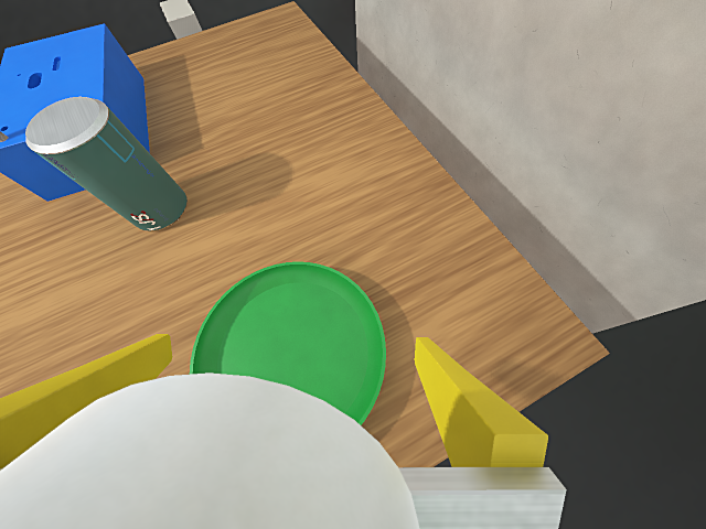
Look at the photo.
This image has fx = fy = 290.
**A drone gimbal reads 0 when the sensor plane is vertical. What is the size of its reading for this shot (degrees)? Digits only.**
65

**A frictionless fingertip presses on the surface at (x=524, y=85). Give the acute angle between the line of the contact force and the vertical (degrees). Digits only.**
90

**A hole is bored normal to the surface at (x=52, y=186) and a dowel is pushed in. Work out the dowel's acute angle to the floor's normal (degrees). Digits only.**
90

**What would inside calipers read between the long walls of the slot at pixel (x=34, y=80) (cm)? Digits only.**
1.5

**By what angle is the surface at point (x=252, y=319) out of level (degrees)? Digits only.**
0

